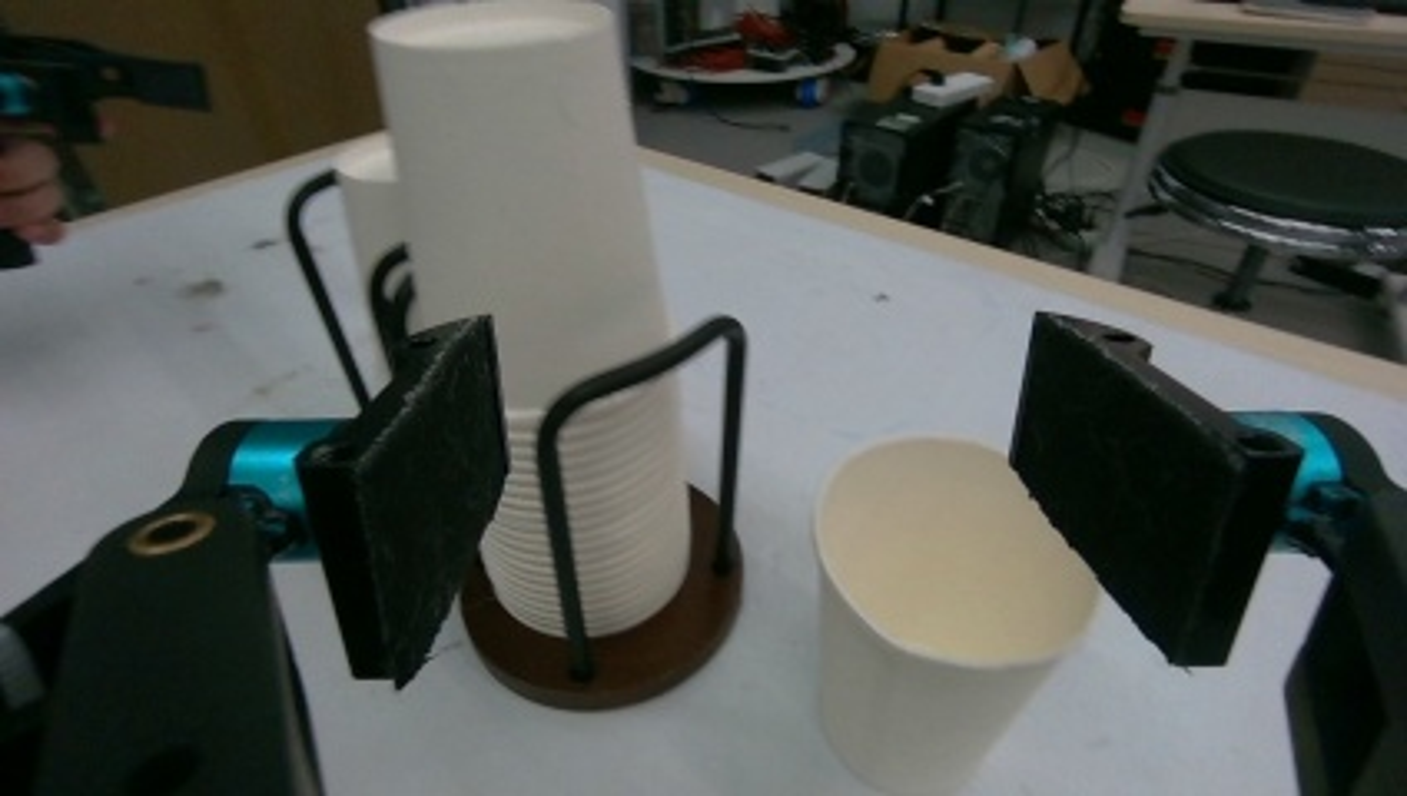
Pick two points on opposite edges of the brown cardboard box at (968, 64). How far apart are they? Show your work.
True size ≈ 70.4 cm
Opposite edges: (874, 64), (1076, 64)
Size in pixels = 1076 - 874 = 202 px
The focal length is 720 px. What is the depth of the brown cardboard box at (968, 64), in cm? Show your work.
Depth = focal length * true size / size in pixels = 720 * 70.4 / 202 = 250.9 cm
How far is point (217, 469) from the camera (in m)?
0.078
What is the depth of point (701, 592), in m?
0.265
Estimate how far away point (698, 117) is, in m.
2.920
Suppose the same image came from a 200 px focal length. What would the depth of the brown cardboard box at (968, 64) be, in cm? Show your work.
Depth = focal length * true size / size in pixels = 200 * 70.4 / 202 = 69.7 cm
